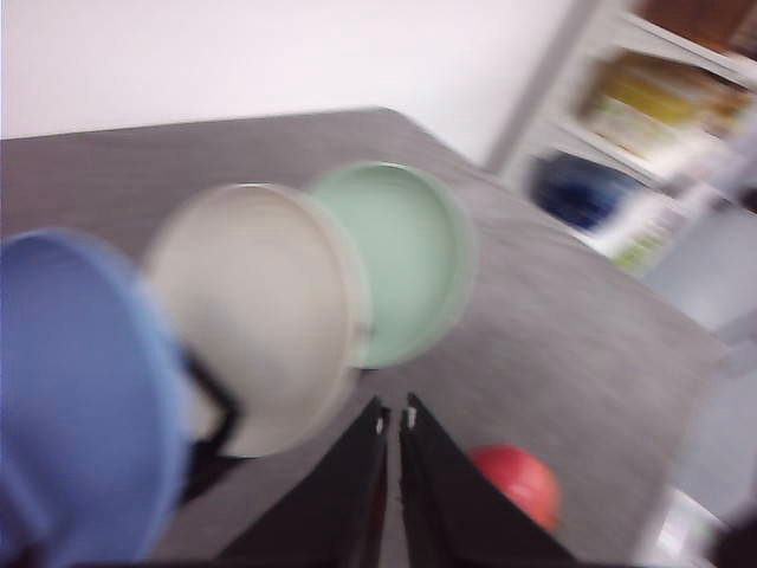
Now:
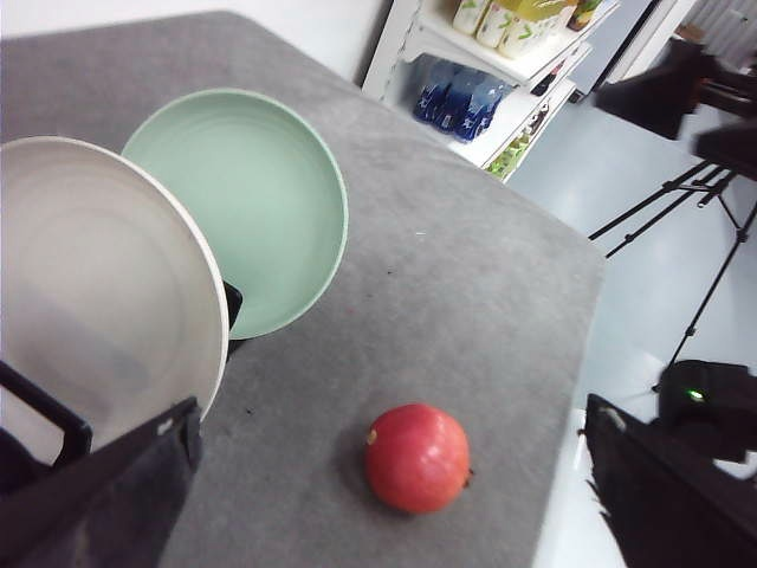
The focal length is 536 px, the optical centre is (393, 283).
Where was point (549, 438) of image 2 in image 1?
[639, 512]
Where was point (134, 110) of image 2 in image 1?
[305, 180]
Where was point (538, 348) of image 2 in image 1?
[639, 427]
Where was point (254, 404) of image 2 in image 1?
hidden
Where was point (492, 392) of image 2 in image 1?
[585, 457]
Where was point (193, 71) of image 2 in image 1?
[353, 153]
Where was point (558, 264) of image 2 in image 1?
[671, 352]
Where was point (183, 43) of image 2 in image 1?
[348, 130]
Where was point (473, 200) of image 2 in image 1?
[587, 282]
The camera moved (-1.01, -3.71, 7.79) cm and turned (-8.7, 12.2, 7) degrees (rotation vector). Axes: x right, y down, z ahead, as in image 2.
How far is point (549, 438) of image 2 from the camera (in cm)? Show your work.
Same point in image 1: (639, 512)
Lens distortion: small
With the camera's turn undone = (639, 512) rotated by (8.7, -12.2, -7) degrees = (522, 387)
Shift in y = 387 - 438 = -51 px
Pixels from centre = 387 - 283 = 104 px
Depth = (focal length * move down - pixels from centre * move ahead) / shift = (536 * (-3.71) - 104 * 7.79) / (-51) = (-1988.56 - 810.16) / (-51) = -2798.72 / (-51) = 54.9 cm
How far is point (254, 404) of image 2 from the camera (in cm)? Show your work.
Same point in image 1: hidden, so can't triangulate
Depth by eye: about 44.1 cm
